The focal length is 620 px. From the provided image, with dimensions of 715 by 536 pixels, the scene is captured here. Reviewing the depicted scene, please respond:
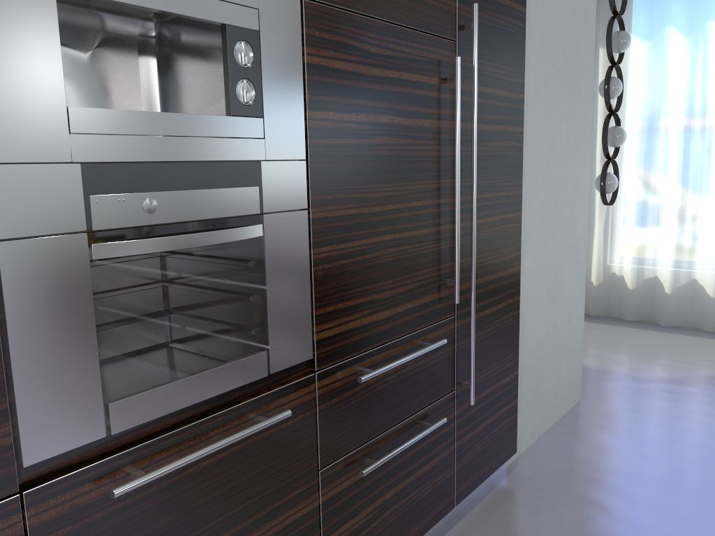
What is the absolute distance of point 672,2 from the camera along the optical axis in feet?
16.8

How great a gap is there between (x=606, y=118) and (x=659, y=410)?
6.84ft

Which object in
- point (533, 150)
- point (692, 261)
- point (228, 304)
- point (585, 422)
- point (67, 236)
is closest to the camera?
point (67, 236)

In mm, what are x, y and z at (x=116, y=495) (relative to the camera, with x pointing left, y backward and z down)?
(477, -1227, 452)

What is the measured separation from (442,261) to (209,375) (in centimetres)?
107

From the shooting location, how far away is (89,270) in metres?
1.19

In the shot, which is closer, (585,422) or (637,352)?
(585,422)

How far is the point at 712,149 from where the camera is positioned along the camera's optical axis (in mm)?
5102

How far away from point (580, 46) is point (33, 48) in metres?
2.99

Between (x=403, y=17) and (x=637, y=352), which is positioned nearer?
(x=403, y=17)

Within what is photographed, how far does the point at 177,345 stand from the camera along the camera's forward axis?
1.37 meters

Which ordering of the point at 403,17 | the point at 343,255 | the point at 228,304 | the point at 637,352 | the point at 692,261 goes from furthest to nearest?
the point at 692,261, the point at 637,352, the point at 403,17, the point at 343,255, the point at 228,304

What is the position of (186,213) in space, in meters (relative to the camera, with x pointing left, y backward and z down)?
(0.37, -1.36, -0.12)

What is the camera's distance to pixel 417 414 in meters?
2.21

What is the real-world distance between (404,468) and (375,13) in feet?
4.91

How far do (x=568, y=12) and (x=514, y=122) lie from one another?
97 centimetres

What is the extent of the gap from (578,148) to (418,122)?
1746 millimetres

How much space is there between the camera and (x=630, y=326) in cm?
552

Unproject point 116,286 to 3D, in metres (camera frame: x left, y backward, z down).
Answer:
(0.48, -1.24, 0.04)

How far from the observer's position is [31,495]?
1141 millimetres

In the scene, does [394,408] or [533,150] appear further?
[533,150]

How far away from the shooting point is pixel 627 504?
2.67 m

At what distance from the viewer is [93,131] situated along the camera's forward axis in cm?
118
